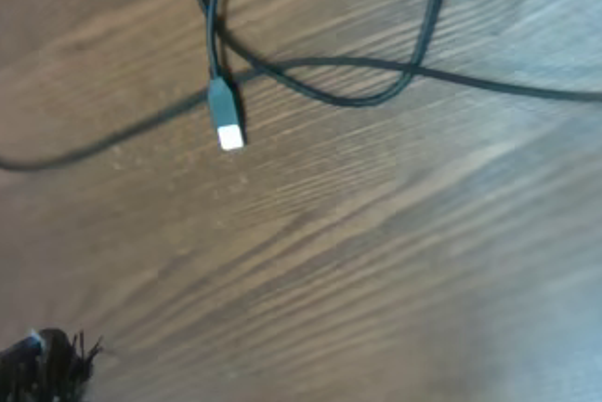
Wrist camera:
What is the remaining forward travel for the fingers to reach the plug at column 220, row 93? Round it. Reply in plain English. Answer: Roughly 26 centimetres ahead of the tips.
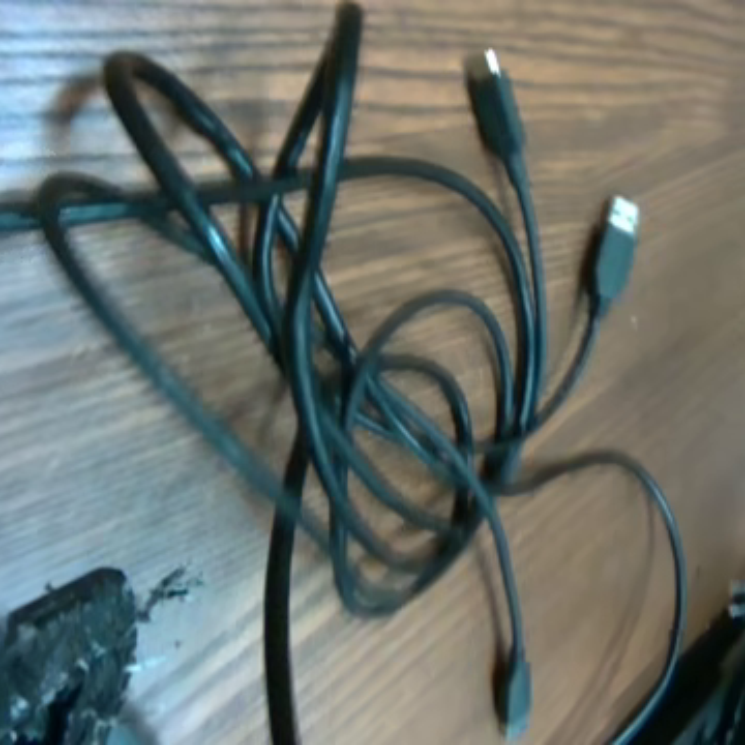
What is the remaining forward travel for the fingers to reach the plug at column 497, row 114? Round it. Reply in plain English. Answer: Roughly 15 centimetres ahead of the tips.
